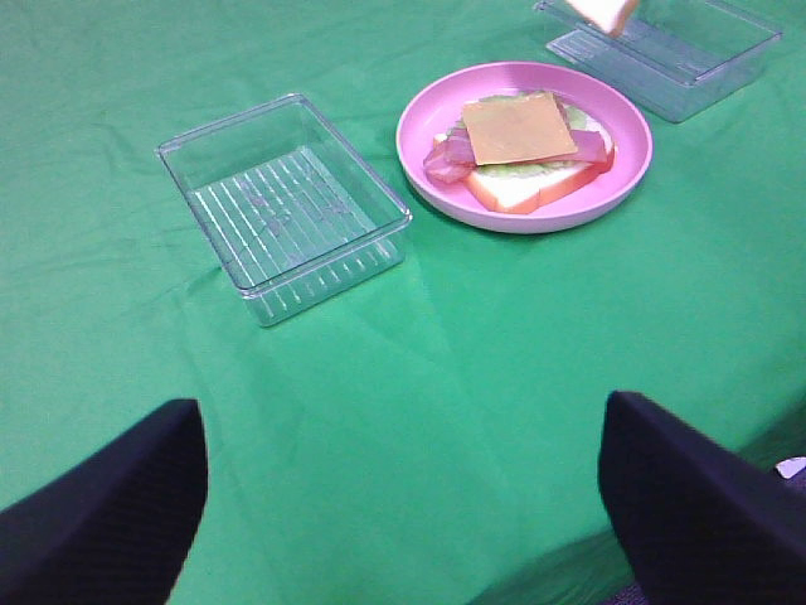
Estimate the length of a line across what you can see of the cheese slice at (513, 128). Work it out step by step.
Actual size ≈ 8.1 cm
Edges: (468, 135), (564, 122)
Size in pixels = √((564 − 468)² + (135 − 122)²) = 97 px
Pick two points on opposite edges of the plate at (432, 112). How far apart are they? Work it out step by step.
Actual size ≈ 20.7 cm
Edges: (397, 147), (651, 147)
Size in pixels = 651 − 397 = 254 px
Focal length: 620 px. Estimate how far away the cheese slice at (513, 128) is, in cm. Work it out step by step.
Depth = focal length × actual size ÷ size in pixels = 620 × 8.1 ÷ 97 = 51.8 cm
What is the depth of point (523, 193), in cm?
48.7
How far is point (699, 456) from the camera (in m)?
0.09
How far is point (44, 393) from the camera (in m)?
0.42
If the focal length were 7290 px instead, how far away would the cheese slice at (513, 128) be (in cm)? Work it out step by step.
Depth = focal length × actual size ÷ size in pixels = 7290 × 8.1 ÷ 97 = 608.8 cm
